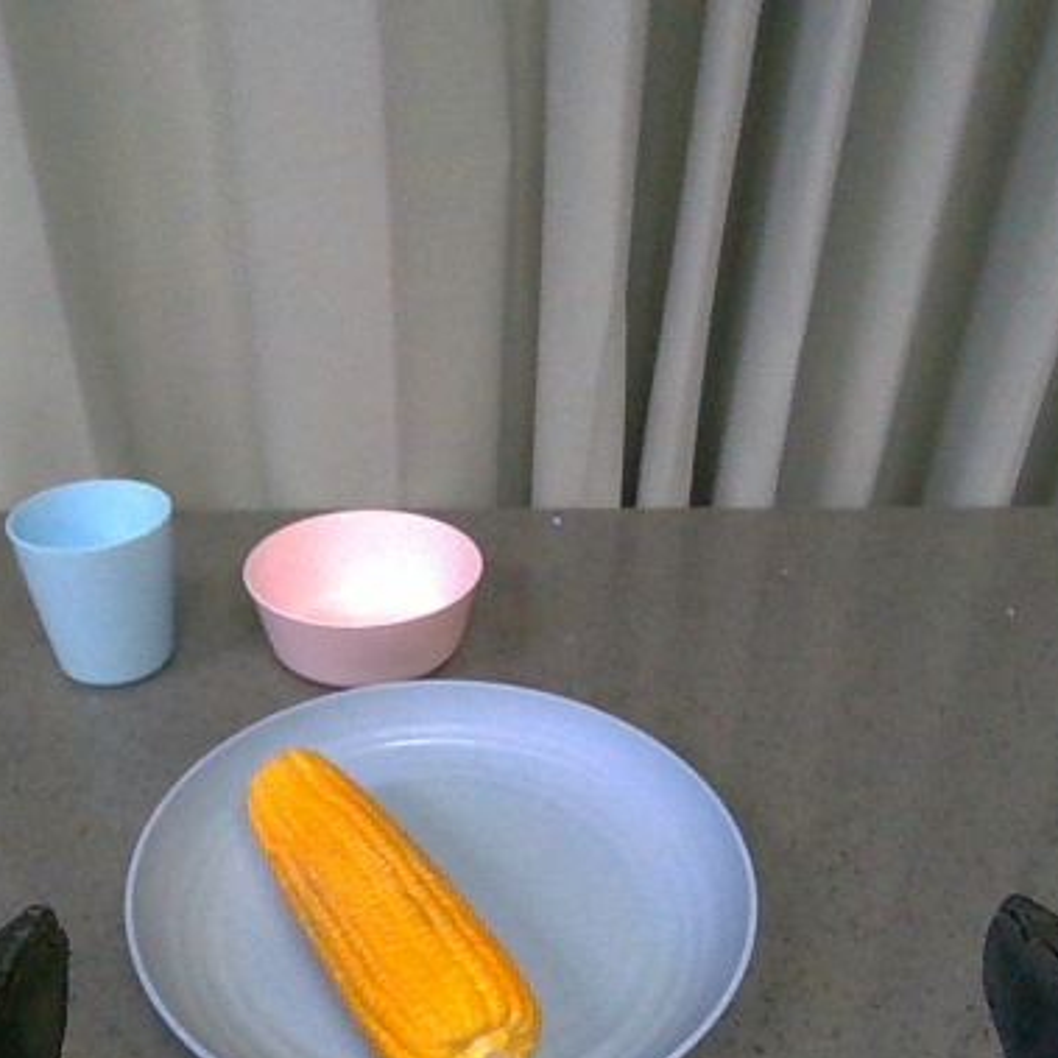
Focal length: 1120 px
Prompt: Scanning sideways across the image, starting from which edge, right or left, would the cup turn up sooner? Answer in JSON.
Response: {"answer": "left"}

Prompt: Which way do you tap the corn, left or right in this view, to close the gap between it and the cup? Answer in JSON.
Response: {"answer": "left"}

